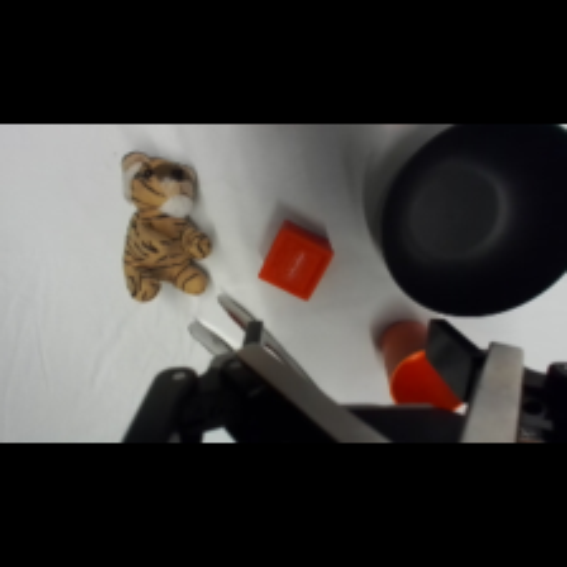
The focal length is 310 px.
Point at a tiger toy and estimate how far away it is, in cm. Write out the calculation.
Position in the image: (160, 224)
Edge pixels: (165, 159), (168, 281)
Size in pixels = sqrt((168 - 165)^2 + (281 - 159)^2) = 122 px
True size ≈ 12.5 cm
Depth = focal length * true size / size in pixels = 310 * 12.5 / 122 = 31.8 cm
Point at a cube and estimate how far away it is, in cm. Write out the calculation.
Position in the image: (297, 259)
Edge pixels: (272, 247), (321, 272)
Size in pixels = sqrt((321 - 272)^2 + (272 - 247)^2) = 55 px
True size ≈ 5.5 cm
Depth = focal length * true size / size in pixels = 310 * 5.5 / 55 = 31.0 cm
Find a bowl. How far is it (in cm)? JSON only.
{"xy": [479, 218], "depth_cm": 32.0}
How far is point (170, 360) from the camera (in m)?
0.401
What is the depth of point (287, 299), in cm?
36.4
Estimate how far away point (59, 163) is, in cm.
32.7
